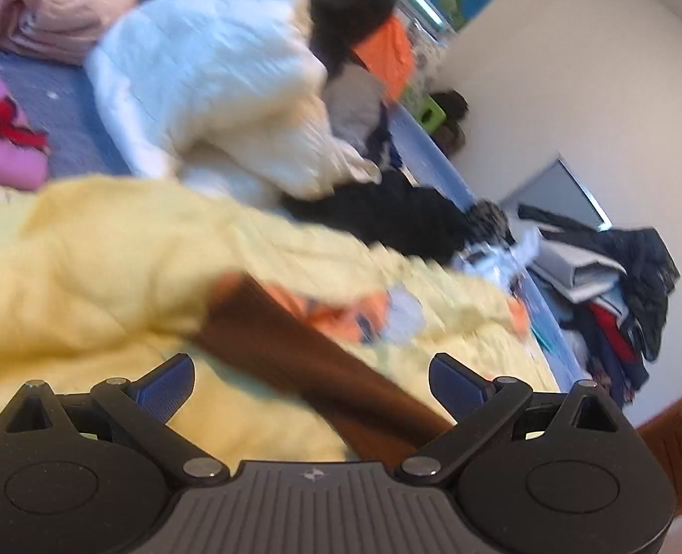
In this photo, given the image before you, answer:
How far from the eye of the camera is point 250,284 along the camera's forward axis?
21.5 cm

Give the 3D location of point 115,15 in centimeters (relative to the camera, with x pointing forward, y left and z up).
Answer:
(26.2, 22.8, 27.3)

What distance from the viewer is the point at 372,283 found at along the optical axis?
330 mm

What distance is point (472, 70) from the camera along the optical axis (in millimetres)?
2398

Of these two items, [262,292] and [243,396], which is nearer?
[243,396]

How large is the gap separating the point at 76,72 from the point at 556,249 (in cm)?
185.6

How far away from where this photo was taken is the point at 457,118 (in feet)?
8.153

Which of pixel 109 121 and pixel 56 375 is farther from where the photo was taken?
pixel 109 121

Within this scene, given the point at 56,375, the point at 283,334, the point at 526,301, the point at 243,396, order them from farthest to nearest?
the point at 526,301, the point at 283,334, the point at 243,396, the point at 56,375

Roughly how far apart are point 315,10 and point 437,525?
540 mm

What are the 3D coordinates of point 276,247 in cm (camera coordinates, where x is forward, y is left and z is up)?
(27.2, 4.7, 2.1)

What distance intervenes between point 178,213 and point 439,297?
27.3 centimetres

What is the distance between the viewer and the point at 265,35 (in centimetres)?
24.9

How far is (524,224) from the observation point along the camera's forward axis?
198.1 centimetres

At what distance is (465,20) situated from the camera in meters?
1.920

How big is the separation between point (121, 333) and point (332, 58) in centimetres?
51.7

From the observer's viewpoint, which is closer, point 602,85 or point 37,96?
point 37,96

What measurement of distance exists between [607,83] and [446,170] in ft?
6.723

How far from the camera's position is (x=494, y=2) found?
1.847 m

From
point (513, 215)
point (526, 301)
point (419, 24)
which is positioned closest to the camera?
point (526, 301)

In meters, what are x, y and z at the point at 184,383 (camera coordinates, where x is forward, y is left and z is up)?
(0.120, 0.055, -0.038)

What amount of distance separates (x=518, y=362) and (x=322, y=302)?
0.371 meters

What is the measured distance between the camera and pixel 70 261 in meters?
0.134
